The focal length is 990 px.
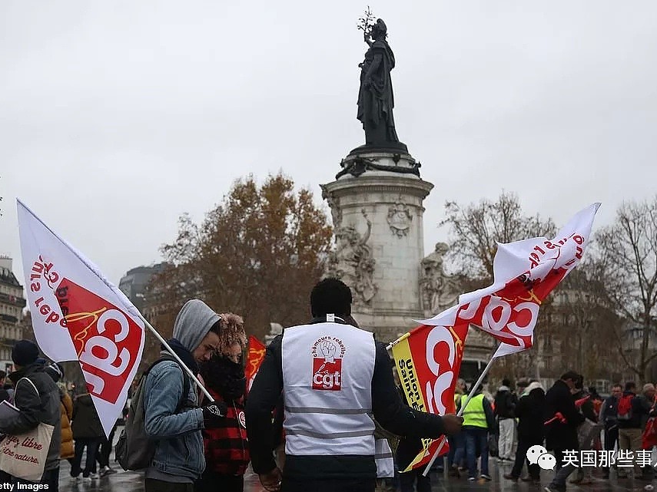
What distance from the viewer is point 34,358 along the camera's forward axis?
8.31m

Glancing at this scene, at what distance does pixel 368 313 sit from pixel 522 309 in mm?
23393

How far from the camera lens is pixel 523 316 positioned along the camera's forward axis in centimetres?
761

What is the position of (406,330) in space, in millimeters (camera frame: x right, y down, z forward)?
(2330, 2538, 29833)

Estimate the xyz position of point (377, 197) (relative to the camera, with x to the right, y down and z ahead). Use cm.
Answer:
(157, -154, 3163)

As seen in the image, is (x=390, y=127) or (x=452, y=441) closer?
(x=452, y=441)

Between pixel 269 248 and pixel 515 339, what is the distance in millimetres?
45265

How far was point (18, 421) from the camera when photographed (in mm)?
7866

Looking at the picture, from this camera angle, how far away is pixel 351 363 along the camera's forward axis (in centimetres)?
542

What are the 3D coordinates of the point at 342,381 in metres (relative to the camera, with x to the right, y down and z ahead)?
(0.07, 0.74, 5.38)

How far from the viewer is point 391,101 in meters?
33.8

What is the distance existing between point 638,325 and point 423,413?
5138 centimetres

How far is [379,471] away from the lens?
6.04m

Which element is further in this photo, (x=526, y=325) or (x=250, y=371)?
(x=250, y=371)

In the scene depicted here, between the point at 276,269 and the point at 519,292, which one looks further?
the point at 276,269

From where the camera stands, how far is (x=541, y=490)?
14.8 metres

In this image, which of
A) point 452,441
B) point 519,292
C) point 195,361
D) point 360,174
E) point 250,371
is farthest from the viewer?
point 360,174

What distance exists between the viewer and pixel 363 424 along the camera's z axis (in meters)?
5.43

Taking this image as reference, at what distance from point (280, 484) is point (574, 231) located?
149 inches

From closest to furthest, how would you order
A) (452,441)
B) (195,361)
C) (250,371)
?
(195,361) < (250,371) < (452,441)

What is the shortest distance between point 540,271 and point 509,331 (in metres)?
0.52

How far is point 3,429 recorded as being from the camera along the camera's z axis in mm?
7862

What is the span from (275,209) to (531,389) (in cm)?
4187
